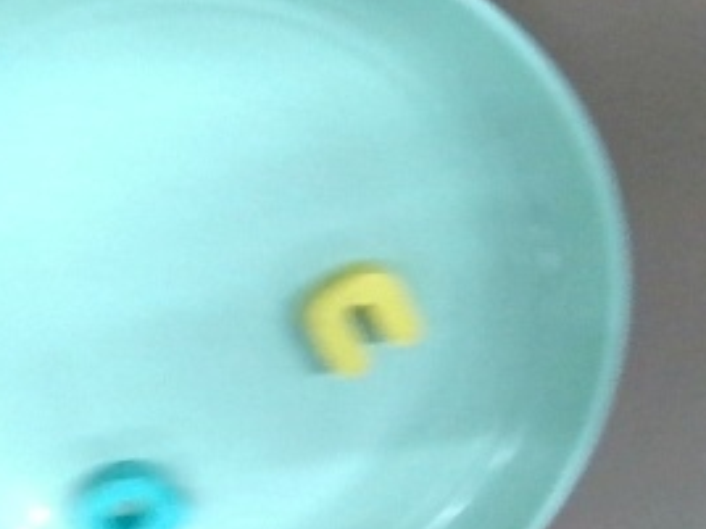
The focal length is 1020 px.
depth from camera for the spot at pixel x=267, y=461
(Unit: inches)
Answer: 10.1 in.
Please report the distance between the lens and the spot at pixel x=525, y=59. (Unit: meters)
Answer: 0.211 m.
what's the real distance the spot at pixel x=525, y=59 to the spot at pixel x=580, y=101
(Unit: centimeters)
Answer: 4.2 cm.
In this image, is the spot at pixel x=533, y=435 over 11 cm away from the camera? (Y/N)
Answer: Y.
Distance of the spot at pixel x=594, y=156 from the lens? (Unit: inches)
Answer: 8.8 in.
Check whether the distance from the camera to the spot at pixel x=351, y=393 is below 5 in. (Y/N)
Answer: N.
